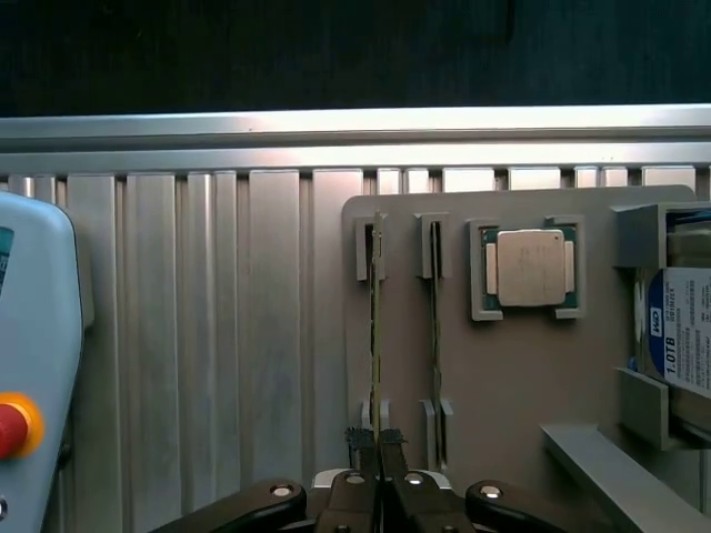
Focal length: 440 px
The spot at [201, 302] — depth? I'd estimate 27.8 centimeters.
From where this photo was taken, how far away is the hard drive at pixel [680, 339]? Depth: 21.3 centimeters.
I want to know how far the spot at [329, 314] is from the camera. Its depth is about 27.1 centimeters.
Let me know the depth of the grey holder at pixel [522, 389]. 26.1 centimeters, roughly.
